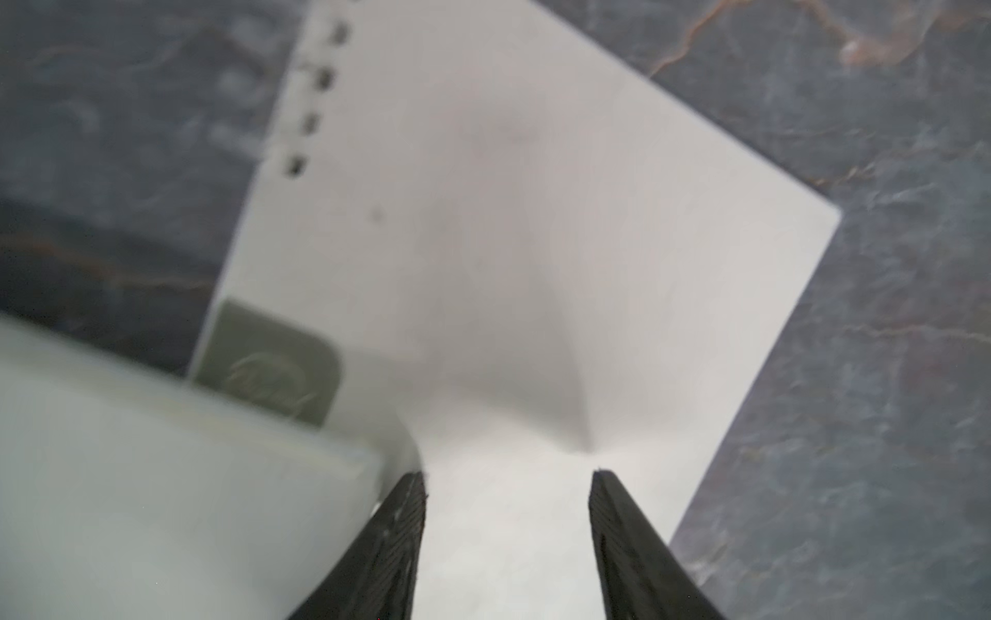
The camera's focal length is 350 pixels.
**With depth held fixed, what translation aligns the gripper with the labelled notebook near column 545, row 259, in mm? Just the number. Positive means right and down.**
(+13, -53)

**how far in front of the tool tip is the labelled notebook near column 545, row 259, along the approach
I need it in mm. Just the number.**
31

